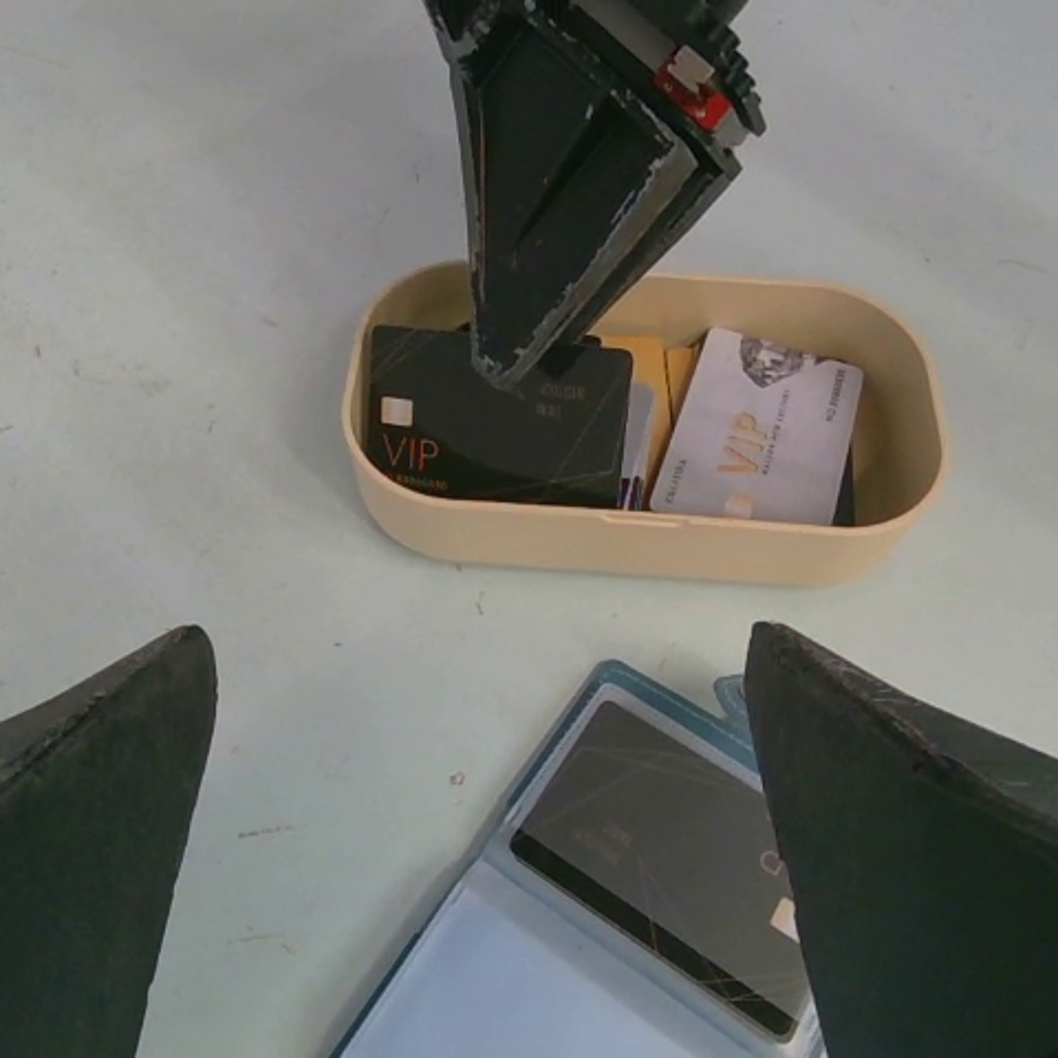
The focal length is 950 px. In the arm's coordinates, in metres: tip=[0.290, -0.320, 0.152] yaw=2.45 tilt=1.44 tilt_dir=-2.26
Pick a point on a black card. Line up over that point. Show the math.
Black card: at (468, 439)
Spot straight below the gripper: (481, 857)
Error right in the image ≈ -0.005 m
Error up in the image ≈ 0.123 m
Image right, in the arm's axes = (cos(yaw), sin(yaw)) = (cos(2.45), sin(2.45)) = (-0.770, 0.638)
Image up, in the arm's axes = (-sin(yaw), cos(yaw)) = (-0.638, -0.770)
Move = error right * image right + error up * image up = -0.005 * (-0.770, 0.638) + 0.123 * (-0.638, -0.770) = (-0.075, -0.098) m
Target = tip + move = (0.290, -0.320) + (-0.075, -0.098) = (0.215, -0.418) m
Length of the move = sqrt((-0.075)^2 + (-0.098)^2) = 0.123 m
Lined up to begin with (within 0.02 m)? 0.123 >= 0.02, so no
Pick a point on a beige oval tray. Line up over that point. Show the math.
Beige oval tray: at (818, 318)
Spot straight below the gripper: (481, 857)
Error right in the image ≈ 0.118 m
Error up in the image ≈ 0.176 m
Image right, in the arm's axes = (cos(yaw), sin(yaw)) = (cos(2.45), sin(2.45)) = (-0.770, 0.638)
Image up, in the arm's axes = (-sin(yaw), cos(yaw)) = (-0.638, -0.770)
Move = error right * image right + error up * image up = 0.118 * (-0.770, 0.638) + 0.176 * (-0.638, -0.770) = (-0.203, -0.060) m
Target = tip + move = (0.290, -0.320) + (-0.203, -0.060) = (0.087, -0.380) m
Length of the move = sqrt((-0.203)^2 + (-0.060)^2) = 0.212 m
Lined up to begin with (within 0.02 m)? 0.212 >= 0.02, so no
